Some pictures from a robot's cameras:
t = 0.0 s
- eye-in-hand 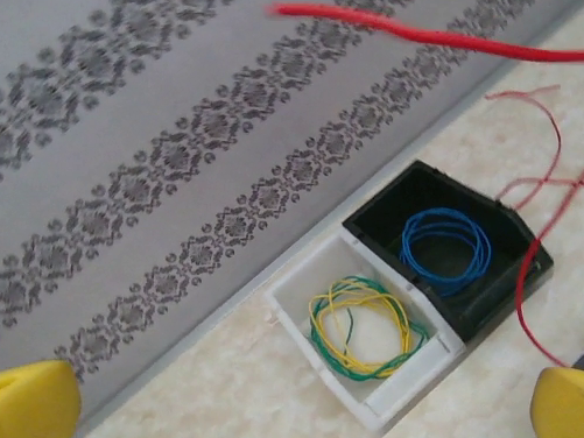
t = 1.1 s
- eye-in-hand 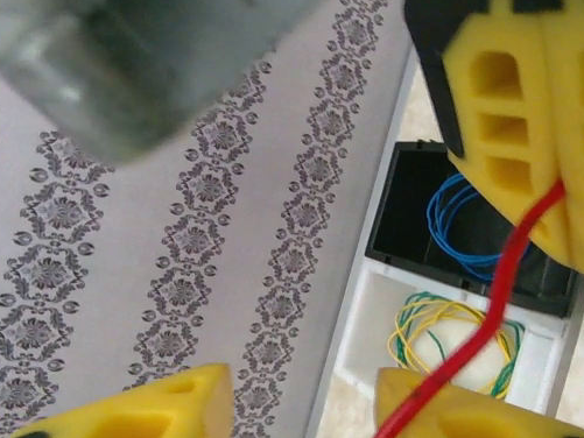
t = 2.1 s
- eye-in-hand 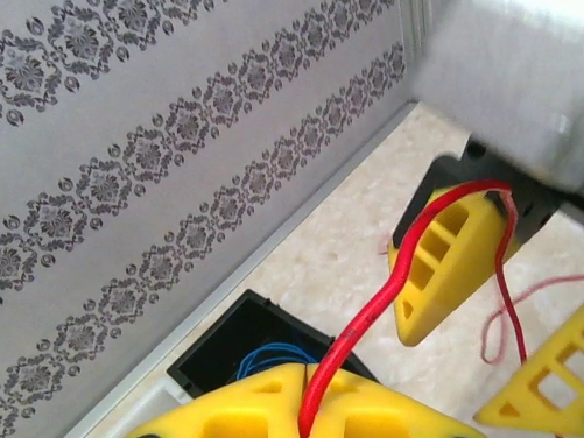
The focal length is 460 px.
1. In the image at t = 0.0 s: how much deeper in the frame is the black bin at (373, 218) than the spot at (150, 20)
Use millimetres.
76
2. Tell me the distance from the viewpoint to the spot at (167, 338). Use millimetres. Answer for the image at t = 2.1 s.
607
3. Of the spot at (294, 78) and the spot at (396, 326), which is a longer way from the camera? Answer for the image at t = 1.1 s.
spot at (294, 78)
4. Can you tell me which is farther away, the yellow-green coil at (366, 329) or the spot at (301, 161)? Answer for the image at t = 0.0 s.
spot at (301, 161)
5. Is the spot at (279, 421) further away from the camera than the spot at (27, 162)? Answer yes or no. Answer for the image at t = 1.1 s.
yes
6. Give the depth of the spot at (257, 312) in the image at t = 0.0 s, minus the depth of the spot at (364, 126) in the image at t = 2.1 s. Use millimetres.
-186
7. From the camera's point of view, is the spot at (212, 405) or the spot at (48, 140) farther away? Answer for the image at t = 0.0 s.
spot at (212, 405)
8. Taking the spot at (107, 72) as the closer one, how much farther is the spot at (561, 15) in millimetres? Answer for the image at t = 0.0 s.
261
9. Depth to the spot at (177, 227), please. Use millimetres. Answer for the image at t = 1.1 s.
499
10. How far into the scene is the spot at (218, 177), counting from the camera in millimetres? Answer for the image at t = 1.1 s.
513
